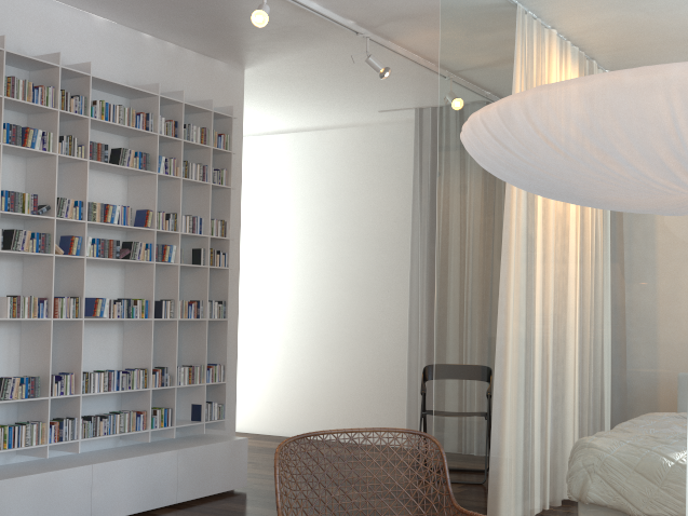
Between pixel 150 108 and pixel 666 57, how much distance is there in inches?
121

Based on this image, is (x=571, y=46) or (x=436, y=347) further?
(x=436, y=347)

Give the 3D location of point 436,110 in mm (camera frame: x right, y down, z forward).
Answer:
(743, -1174, 7601)

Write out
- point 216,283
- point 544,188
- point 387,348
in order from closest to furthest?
point 544,188, point 216,283, point 387,348

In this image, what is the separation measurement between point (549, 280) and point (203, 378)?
2725mm

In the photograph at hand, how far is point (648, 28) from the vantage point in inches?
149

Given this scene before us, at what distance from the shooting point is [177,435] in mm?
6053

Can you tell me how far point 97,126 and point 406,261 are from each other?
131 inches

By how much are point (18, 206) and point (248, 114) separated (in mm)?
3593

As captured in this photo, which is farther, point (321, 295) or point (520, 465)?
point (321, 295)

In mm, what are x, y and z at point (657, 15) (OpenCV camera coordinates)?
(1250, -968, 3755)

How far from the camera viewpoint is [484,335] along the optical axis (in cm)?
408

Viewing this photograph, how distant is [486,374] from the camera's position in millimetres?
4061

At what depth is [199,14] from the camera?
17.9 feet

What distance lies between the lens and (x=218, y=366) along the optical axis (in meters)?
6.07

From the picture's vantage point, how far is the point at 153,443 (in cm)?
580

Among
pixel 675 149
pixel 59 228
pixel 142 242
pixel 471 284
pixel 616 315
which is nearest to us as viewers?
pixel 675 149

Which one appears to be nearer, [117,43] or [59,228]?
[59,228]

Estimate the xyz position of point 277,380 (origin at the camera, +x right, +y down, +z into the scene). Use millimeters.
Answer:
(-603, 1113, 8705)

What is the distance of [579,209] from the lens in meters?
3.88

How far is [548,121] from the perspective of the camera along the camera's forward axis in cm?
209

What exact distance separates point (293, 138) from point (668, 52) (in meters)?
5.34

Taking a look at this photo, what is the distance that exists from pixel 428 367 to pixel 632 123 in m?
4.96
